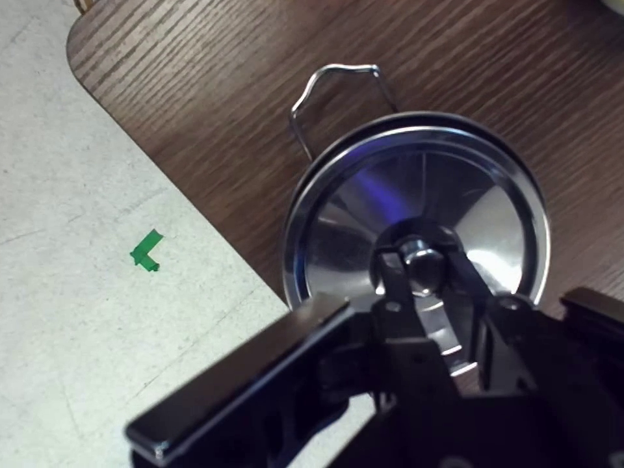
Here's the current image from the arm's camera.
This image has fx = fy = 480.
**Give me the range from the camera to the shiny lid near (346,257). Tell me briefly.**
Roughly 18.7 cm.

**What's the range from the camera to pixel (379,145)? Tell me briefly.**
About 17.0 cm.

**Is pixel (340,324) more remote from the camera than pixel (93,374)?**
no

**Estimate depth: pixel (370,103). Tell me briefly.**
Maybe 18.8 cm.

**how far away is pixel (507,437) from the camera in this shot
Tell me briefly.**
8.2 cm, roughly.

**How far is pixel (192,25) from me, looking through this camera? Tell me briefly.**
About 18.3 cm from the camera.

